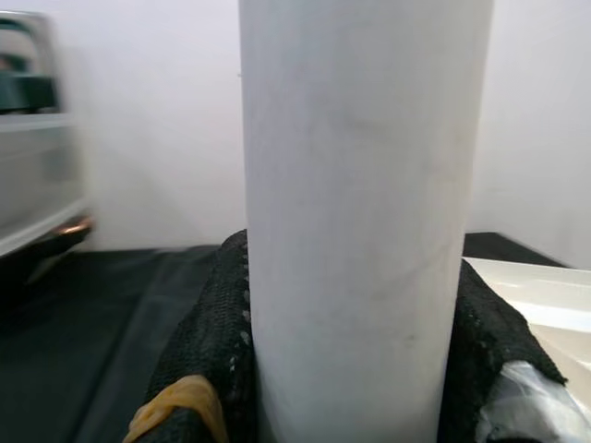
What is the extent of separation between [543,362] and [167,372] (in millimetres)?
55

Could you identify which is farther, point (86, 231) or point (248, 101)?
point (86, 231)

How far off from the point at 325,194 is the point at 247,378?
0.032 m

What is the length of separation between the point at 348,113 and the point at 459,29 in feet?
0.065

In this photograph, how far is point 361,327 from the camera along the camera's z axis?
0.173 ft

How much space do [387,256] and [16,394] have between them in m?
0.395

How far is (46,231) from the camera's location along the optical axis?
1.529 ft

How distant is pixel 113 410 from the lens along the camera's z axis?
300 mm

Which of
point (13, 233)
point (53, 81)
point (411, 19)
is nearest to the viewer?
point (411, 19)

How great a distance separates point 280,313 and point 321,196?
0.72 inches

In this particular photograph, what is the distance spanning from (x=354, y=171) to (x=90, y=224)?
0.614 m

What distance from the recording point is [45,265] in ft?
1.661

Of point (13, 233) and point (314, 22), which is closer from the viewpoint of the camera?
point (314, 22)

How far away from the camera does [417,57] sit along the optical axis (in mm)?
52

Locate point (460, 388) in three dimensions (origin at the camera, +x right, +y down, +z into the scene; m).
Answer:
(0.026, 0.028, 0.060)

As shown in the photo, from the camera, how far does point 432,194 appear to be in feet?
0.180

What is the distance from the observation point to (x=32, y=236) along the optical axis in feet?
1.457

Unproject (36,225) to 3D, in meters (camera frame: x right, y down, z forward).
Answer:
(-0.318, 0.010, 0.452)

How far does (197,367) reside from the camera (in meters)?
0.054

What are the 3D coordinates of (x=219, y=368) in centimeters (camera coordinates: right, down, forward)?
(-1.1, 2.2, 5.4)

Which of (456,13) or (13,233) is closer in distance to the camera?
(456,13)

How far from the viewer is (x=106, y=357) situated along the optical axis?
362mm

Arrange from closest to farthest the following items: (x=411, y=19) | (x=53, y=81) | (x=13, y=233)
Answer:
(x=411, y=19) → (x=13, y=233) → (x=53, y=81)
